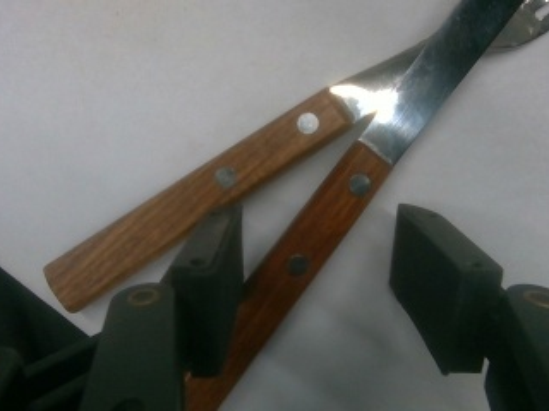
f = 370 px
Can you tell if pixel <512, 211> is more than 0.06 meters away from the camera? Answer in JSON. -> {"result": true}
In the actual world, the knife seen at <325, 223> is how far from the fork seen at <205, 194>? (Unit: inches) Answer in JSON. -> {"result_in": 1.4}
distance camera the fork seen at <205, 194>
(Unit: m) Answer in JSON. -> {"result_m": 0.107}
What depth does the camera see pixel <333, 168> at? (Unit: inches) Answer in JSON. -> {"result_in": 4.3}
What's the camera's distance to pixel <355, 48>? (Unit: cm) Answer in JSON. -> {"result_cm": 11.5}
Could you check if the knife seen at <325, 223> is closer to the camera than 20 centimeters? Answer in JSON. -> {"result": true}
